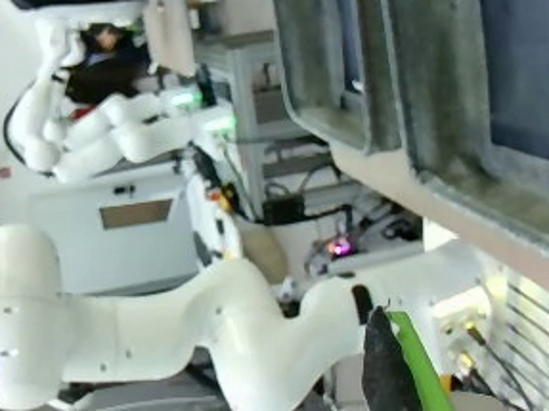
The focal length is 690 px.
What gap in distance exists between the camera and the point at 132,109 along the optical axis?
8.294 ft

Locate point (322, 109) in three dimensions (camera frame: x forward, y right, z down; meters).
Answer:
(0.954, 0.067, -0.129)

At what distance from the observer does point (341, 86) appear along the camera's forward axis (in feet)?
3.155

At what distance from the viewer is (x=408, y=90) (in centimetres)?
62.9

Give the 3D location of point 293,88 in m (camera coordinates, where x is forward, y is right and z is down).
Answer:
(0.966, 0.029, -0.160)

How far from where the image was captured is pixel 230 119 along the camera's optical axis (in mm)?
2311

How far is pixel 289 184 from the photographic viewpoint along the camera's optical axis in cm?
257.9

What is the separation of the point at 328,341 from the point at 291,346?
5.5 cm

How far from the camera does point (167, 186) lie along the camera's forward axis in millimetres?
3240

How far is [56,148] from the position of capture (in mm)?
2297

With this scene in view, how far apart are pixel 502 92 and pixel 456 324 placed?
44.7 centimetres

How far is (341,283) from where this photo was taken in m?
0.955

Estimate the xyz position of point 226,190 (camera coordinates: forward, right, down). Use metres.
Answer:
(2.577, -0.174, -0.056)

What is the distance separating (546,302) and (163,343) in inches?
19.07

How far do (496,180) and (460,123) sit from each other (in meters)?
0.065

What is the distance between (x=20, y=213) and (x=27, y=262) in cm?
512.8

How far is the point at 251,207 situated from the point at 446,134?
1809mm

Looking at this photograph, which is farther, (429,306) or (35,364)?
(429,306)

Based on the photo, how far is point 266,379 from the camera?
2.804 ft
